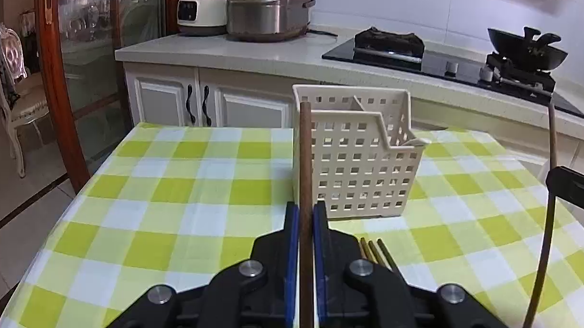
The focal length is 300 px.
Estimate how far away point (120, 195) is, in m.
0.359
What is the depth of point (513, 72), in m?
0.719
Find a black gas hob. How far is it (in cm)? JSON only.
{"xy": [510, 88], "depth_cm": 68.2}
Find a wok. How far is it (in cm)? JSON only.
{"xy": [528, 54], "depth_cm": 65.7}
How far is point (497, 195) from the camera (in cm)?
41.0
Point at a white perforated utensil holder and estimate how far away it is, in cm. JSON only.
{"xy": [367, 153], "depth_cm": 31.2}
